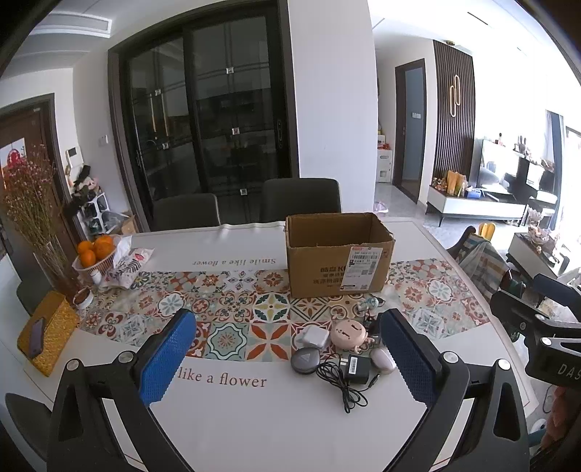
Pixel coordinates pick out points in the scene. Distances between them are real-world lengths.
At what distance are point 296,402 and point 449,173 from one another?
2.71 m

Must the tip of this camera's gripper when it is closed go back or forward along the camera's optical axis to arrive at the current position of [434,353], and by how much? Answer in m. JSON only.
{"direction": "back", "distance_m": 0.064}

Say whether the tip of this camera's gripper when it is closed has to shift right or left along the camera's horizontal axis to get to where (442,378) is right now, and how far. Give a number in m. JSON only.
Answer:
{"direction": "right", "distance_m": 0.055}

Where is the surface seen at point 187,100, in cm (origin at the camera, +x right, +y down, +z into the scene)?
(-76.4, -111.1, 129.9)

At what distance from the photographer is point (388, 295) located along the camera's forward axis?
49.9 cm

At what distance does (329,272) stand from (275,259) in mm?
224

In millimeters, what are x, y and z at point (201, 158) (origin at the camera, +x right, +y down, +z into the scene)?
(-673, -690, 1555)

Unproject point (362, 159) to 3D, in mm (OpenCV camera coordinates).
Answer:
(542, -634, 1477)

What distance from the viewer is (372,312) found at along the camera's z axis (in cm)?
46.2

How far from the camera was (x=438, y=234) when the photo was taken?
202.2cm

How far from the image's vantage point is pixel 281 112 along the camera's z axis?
1.36 meters

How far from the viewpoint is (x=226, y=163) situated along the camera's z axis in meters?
1.59

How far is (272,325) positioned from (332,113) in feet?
4.60

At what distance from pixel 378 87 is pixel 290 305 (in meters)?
4.28

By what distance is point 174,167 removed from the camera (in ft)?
5.34

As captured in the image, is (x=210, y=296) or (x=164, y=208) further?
(x=164, y=208)

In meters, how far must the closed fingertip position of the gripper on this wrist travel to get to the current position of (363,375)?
0.28

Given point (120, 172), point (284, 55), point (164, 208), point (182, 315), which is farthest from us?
point (120, 172)

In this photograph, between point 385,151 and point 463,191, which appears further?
point 385,151

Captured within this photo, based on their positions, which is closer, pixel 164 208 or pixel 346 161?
pixel 164 208

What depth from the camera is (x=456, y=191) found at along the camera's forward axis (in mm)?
1946

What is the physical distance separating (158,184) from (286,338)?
6.193 feet

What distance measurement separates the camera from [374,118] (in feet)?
4.27

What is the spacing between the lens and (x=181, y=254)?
2.334ft

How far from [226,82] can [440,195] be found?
238.3 centimetres

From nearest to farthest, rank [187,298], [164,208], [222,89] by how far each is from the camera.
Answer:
[187,298]
[164,208]
[222,89]

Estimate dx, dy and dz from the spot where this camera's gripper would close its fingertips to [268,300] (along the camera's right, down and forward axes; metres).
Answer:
(-0.047, 0.093, 0.389)
